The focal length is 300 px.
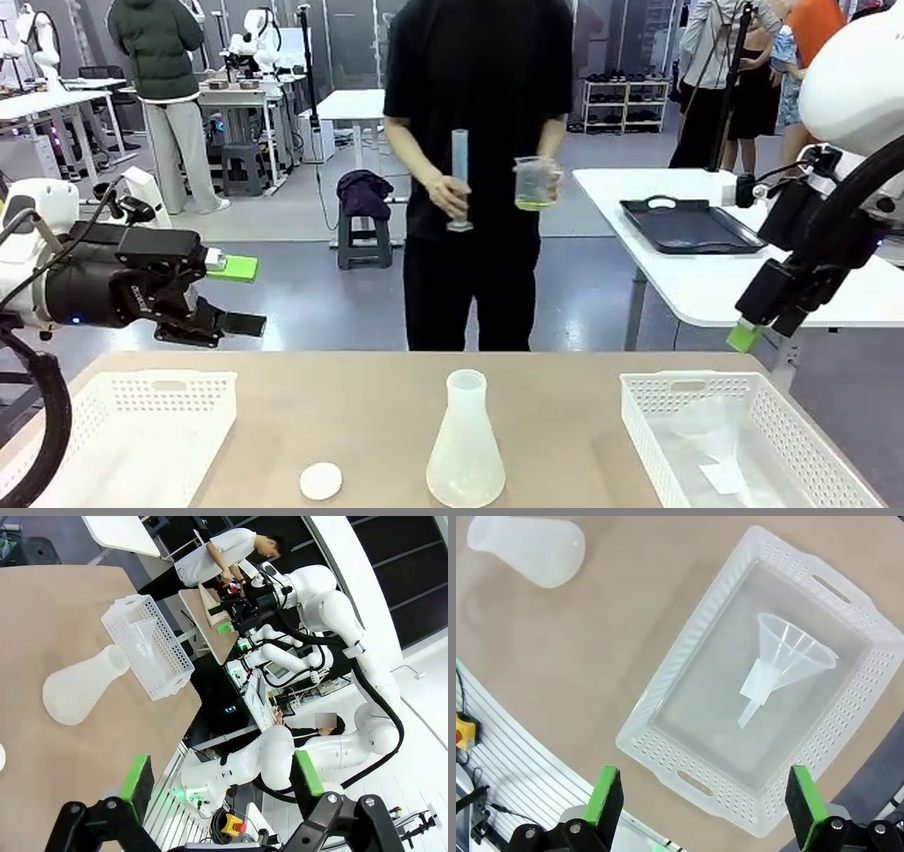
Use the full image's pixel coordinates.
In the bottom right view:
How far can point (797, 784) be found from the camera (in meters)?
0.12

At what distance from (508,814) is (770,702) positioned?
0.76 meters

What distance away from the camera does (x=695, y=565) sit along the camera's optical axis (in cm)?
35.8

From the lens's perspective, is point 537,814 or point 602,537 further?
point 537,814

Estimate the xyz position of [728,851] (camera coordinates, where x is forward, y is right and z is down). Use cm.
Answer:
(40.3, 7.2, 25.9)

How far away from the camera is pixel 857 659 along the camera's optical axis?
13.02 inches

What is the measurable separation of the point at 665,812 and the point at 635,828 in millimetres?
214

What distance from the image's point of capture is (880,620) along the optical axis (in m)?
0.26

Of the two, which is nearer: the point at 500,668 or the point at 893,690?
the point at 893,690

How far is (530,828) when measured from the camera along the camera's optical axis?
8.7 centimetres

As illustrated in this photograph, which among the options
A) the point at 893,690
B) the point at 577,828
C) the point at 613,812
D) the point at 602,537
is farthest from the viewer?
the point at 602,537

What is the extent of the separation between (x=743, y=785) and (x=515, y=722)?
0.53 m

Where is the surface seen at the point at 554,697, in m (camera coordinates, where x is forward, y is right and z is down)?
(0.427, -0.193, 0.019)

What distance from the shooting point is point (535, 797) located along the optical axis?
644 mm

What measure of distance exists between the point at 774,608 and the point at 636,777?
0.30 m

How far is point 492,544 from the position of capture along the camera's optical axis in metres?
0.25

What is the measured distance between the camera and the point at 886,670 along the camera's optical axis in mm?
266

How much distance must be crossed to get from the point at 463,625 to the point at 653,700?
420 mm

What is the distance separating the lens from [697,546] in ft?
1.16

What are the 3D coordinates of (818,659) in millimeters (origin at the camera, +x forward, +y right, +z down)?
(341, 171, -32)

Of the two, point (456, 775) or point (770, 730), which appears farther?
point (456, 775)

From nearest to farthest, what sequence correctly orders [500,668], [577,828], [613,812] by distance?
[577,828] → [613,812] → [500,668]

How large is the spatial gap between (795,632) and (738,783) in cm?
21.4
